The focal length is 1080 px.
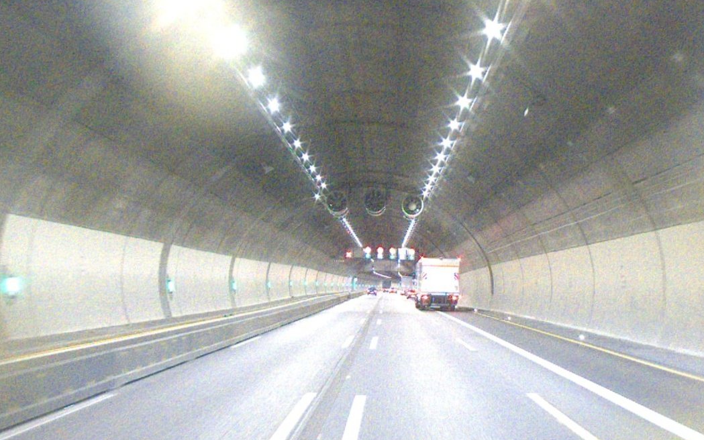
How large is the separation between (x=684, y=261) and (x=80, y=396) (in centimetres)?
1707

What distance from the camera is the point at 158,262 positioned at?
1768 inches

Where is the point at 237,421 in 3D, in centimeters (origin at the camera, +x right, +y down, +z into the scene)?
(-128, 216, 1216)

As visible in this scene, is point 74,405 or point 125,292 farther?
point 125,292

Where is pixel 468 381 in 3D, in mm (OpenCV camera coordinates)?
(1903, 2521, 17550)

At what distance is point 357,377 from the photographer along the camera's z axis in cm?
1809

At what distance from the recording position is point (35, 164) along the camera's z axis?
27025 mm

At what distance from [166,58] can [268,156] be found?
853 inches

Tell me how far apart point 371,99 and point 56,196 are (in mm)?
14213

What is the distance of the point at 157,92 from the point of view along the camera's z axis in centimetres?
3024

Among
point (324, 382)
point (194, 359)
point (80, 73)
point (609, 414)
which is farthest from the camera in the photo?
point (80, 73)

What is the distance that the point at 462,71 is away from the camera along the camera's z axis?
31999mm

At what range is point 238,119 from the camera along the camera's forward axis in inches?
1524

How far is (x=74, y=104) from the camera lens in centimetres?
2655

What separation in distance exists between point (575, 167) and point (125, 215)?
601 inches

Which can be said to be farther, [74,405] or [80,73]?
[80,73]

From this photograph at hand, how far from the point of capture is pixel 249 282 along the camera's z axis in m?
74.7

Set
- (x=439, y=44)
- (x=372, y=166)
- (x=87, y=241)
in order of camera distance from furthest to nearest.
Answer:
1. (x=372, y=166)
2. (x=87, y=241)
3. (x=439, y=44)

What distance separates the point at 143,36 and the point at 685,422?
1691cm

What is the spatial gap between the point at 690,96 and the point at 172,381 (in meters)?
11.1

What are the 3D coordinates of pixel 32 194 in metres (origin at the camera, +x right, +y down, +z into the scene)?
(-8.04, -0.59, 27.98)

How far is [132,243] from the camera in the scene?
3982cm

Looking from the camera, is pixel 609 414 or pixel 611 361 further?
pixel 611 361
